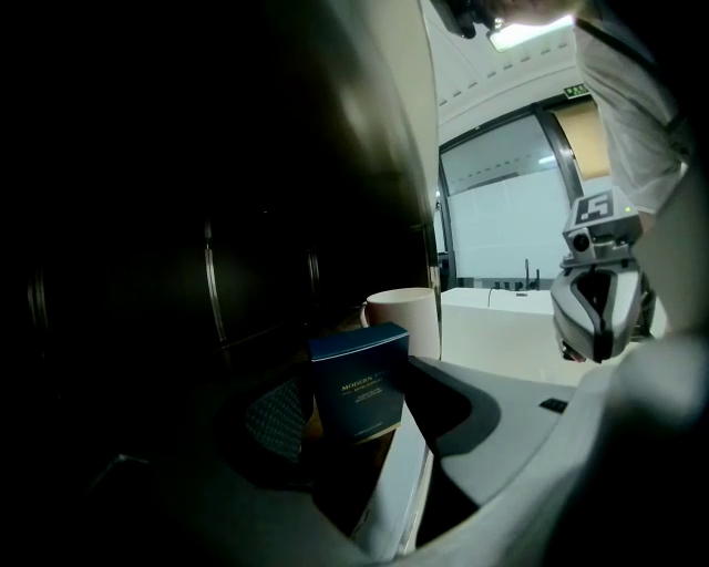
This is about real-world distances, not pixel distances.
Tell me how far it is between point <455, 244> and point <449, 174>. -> about 3.6 ft
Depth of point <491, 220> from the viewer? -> about 5.6 ft
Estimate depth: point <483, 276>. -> about 6.2 ft
